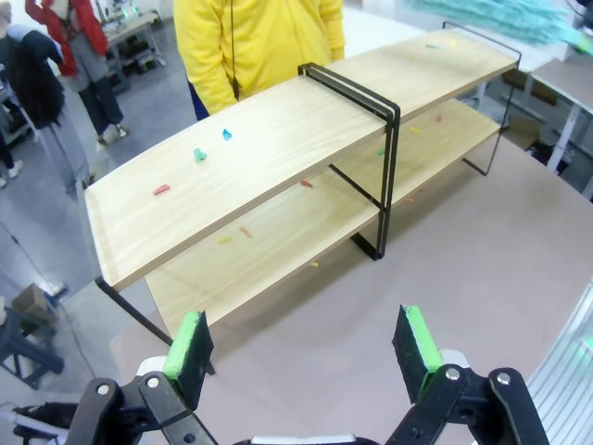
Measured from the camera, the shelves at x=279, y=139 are 42.8 centimetres away.
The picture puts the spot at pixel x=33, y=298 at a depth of 140.4 centimetres.
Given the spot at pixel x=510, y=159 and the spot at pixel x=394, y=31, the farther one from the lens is the spot at pixel x=394, y=31.
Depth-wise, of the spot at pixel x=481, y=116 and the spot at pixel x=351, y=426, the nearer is the spot at pixel x=351, y=426.
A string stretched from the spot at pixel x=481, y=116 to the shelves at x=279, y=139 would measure 56.1 centimetres.
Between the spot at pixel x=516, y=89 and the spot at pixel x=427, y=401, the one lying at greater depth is the spot at pixel x=516, y=89.
